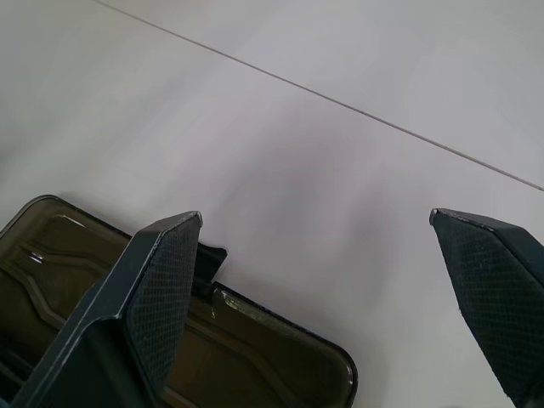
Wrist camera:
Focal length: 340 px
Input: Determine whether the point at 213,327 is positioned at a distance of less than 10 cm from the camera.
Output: no
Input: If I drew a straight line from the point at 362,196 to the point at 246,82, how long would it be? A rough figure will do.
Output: 13 cm
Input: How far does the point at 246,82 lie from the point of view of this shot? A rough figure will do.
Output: 25 cm
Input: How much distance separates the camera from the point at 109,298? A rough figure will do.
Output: 6 cm
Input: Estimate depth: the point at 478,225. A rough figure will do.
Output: 8 cm
